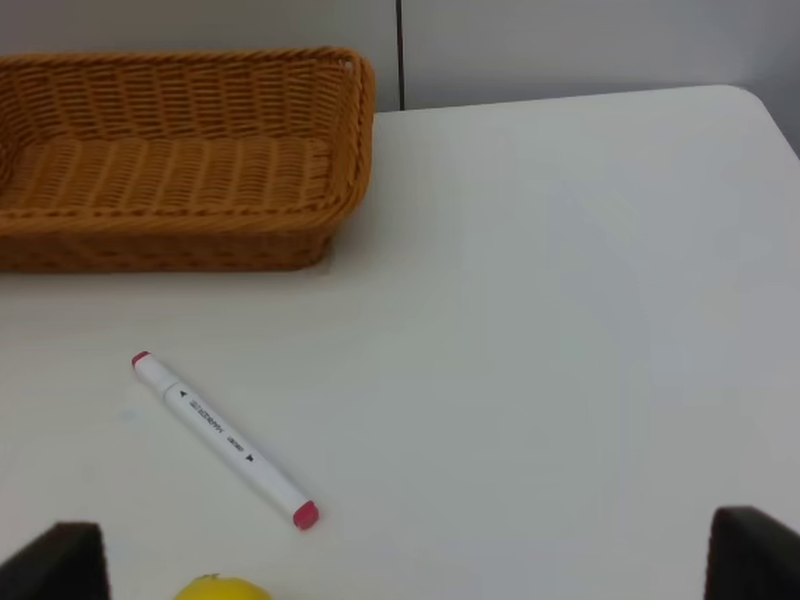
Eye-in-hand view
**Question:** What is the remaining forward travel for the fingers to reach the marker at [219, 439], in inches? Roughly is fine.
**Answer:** 11in.

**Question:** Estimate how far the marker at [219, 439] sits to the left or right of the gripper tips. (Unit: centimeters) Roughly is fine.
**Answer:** From here, 9cm to the left.

